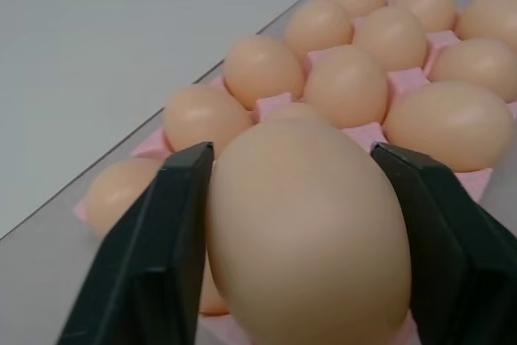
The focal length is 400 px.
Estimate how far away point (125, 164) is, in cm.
16.0
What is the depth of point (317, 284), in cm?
6.7
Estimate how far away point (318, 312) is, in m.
0.067
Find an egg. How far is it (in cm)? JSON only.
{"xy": [308, 247], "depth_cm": 6.7}
